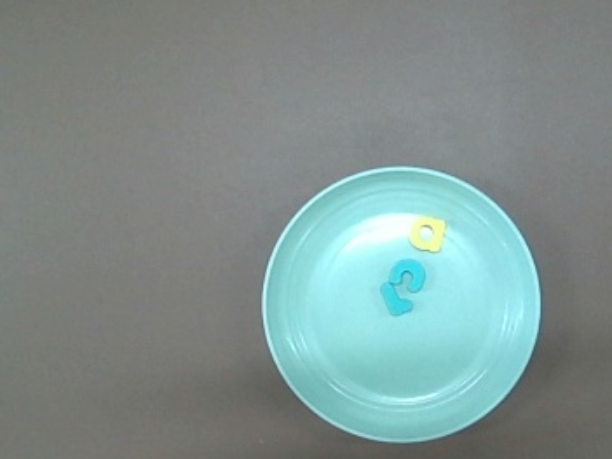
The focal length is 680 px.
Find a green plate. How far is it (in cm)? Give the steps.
Position in the image: (403, 316)
Endpoints: (264, 304), (539, 304)
Apparent span = 539 − 264 = 275 px
Actual span ≈ 19.6 cm
Depth = focal length × actual span ÷ apparent span = 680 × 19.6 ÷ 275 = 48.5 cm
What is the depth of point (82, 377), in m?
0.529
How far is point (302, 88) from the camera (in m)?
0.496
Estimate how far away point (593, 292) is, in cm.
49.5
